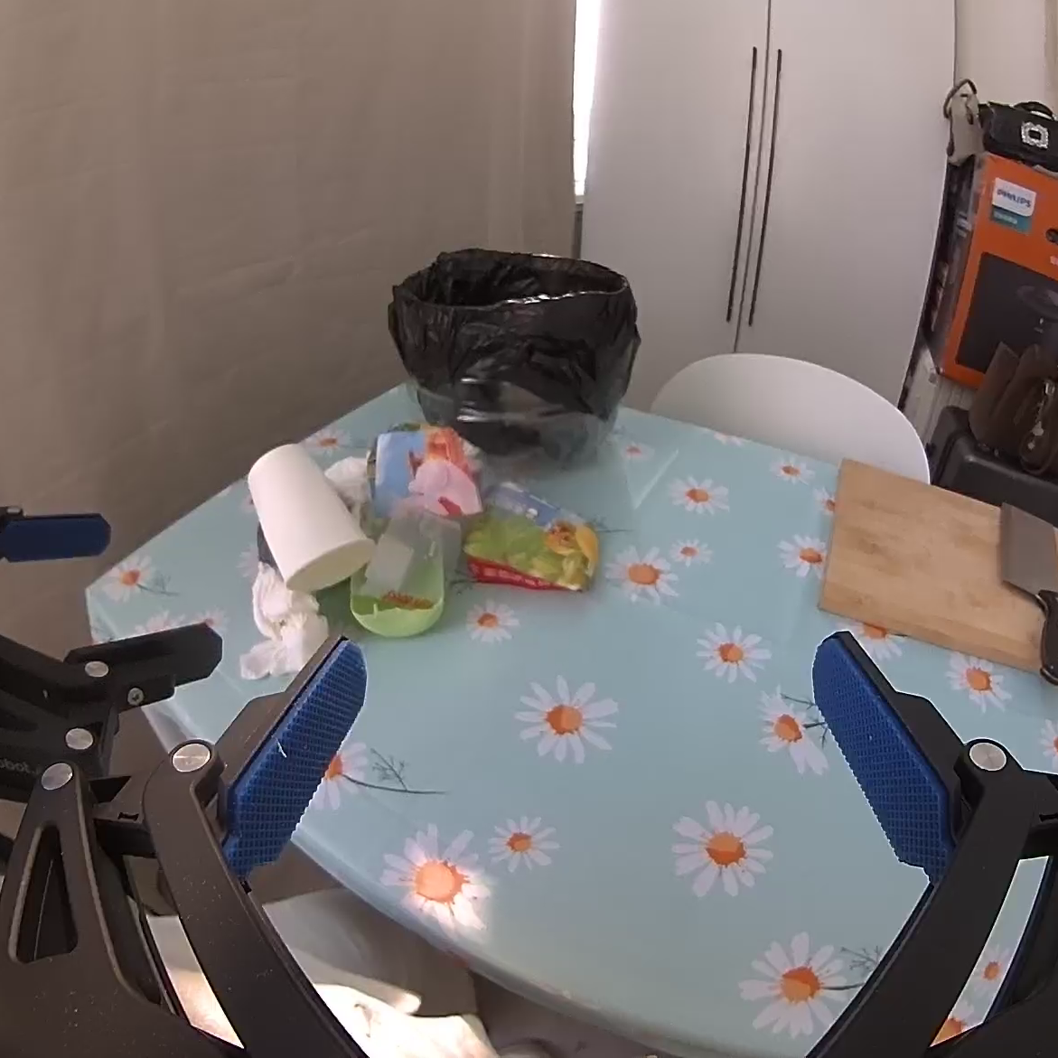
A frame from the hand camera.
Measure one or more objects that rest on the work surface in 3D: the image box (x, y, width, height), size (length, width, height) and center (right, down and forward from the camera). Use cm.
- green plastic container: [350, 552, 95, 86], [6.8, 4.2, 4.7], [-9.4, 5.7, 40.1] cm

